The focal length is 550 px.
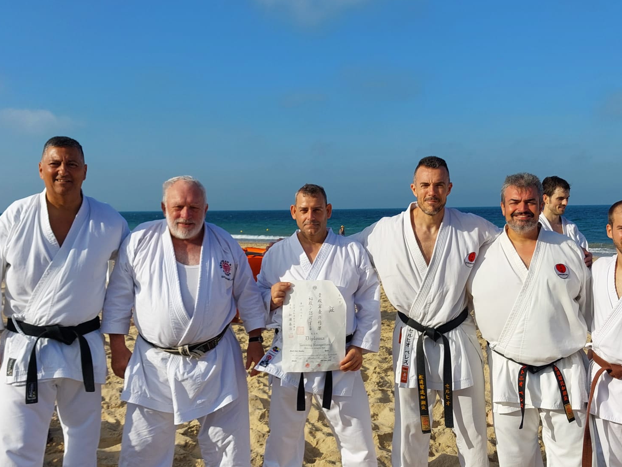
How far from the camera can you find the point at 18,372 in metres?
2.97

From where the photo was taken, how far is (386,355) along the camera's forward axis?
264 inches

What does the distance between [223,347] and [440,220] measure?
1.56 m

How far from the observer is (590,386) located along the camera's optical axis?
3050 mm

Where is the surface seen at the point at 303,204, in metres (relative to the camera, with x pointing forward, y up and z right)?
(3.36, 0.18, -0.04)

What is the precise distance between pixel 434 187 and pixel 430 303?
2.36ft

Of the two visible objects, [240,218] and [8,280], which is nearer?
[8,280]

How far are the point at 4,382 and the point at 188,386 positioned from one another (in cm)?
96

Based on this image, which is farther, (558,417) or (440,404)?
(440,404)

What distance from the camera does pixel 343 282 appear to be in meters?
3.35

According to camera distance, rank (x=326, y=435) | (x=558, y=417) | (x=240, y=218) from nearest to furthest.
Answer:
(x=558, y=417), (x=326, y=435), (x=240, y=218)

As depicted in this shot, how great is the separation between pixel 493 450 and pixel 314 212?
2492 millimetres

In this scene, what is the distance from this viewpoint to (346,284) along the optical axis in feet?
11.0

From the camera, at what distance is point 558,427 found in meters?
3.07

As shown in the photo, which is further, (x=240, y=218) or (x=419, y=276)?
(x=240, y=218)

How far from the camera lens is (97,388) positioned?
315cm

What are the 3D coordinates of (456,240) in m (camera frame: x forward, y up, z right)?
(3.38, -0.05, 0.91)

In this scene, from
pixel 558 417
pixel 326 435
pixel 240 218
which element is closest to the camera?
pixel 558 417

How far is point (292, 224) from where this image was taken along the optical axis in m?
56.1

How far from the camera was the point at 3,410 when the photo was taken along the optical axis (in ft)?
9.83

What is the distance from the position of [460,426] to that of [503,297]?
0.86m

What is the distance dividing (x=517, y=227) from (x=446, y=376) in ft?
3.25

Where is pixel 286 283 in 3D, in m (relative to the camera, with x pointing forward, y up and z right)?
(3.34, -0.31, -0.15)
